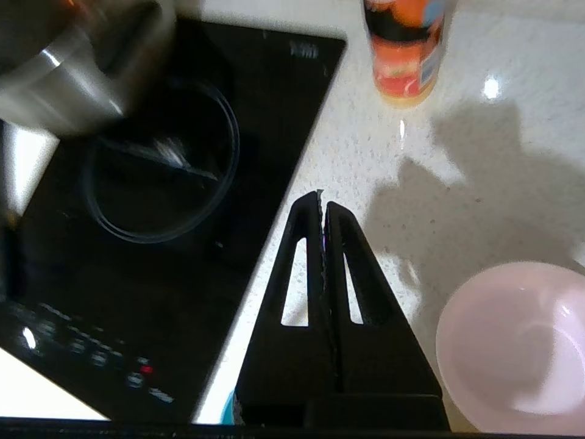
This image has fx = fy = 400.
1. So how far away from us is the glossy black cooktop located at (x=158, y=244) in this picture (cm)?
Roughly 38.9 cm.
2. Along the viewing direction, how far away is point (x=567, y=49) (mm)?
Looks like 343 mm.
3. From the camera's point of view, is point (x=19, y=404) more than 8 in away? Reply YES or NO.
YES
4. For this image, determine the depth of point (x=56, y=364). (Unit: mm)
That's 378 mm.
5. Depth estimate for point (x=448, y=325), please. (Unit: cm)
That's 29.0 cm.
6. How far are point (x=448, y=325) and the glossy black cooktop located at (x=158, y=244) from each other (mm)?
Roughly 270 mm.
